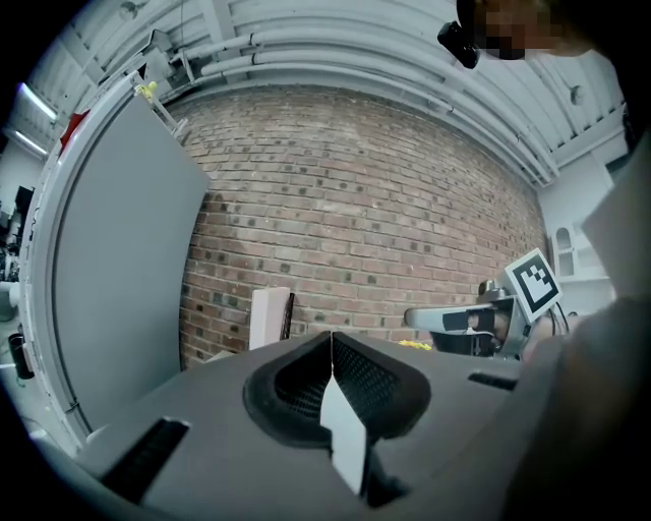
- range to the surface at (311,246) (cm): 62.5
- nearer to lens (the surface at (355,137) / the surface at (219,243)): surface at (219,243)
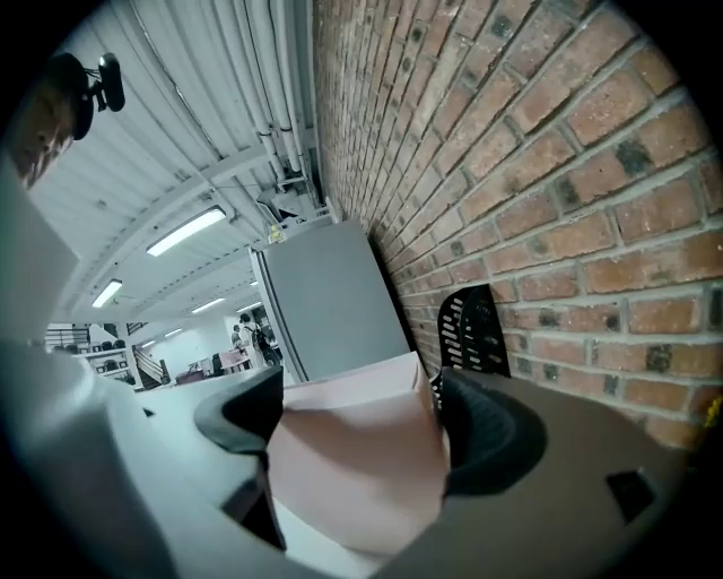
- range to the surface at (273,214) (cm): 195.9
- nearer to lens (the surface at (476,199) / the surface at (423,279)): surface at (476,199)
